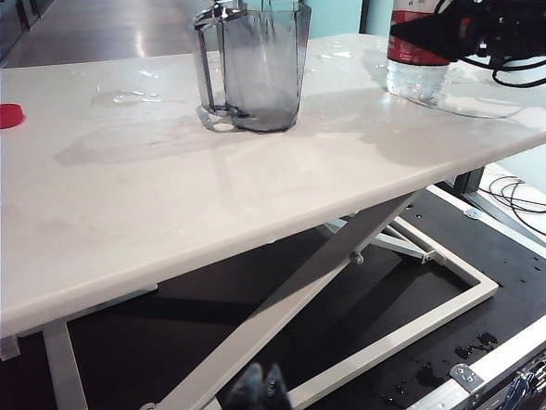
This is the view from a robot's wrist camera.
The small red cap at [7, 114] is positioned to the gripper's left.
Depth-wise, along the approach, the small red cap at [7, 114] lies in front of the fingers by 309 millimeters.
